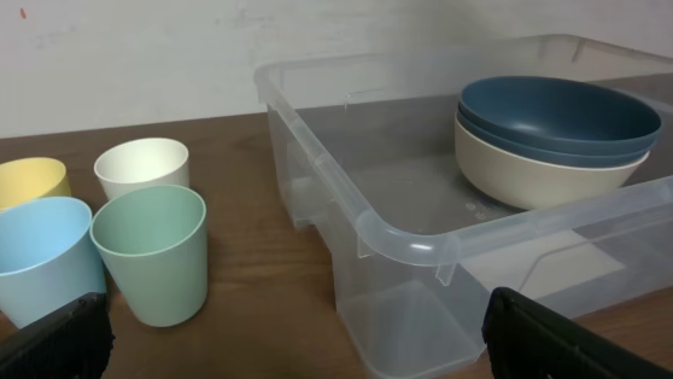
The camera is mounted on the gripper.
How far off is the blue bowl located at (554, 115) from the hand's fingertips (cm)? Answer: 44.7 cm in a straight line.
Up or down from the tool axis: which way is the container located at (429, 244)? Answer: The gripper should go down.
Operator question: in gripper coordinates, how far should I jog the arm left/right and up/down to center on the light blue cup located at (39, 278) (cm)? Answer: It's 15.2 cm left and 8.9 cm down.
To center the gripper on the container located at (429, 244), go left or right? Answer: I'd say right.
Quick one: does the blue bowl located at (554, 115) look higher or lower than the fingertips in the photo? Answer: The blue bowl located at (554, 115) is higher in the photo.
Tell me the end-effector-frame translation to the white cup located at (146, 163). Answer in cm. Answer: The TCP reaches the white cup located at (146, 163) after a tool-frame translation of 13.3 cm left, 8.1 cm down and 26.0 cm forward.
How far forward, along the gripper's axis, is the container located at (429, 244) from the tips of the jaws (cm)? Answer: Roughly 6.3 cm.
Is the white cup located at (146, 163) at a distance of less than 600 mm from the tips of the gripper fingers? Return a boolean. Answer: True
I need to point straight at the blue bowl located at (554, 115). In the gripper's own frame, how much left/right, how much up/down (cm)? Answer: The gripper should go 28.8 cm right and 5.8 cm down.
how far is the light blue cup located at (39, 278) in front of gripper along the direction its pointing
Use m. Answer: The light blue cup located at (39, 278): 0.112 m.
